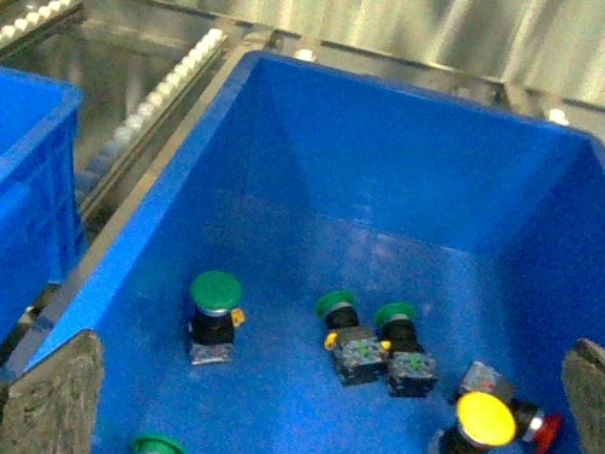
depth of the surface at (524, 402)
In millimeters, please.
450 millimeters
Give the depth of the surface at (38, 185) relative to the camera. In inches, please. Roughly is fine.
16 inches
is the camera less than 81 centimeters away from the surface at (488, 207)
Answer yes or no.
yes
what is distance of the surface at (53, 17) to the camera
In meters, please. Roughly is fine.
0.93 meters
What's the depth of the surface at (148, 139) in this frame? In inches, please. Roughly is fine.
26 inches
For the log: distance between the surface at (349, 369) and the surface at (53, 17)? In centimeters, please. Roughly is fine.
81 centimeters
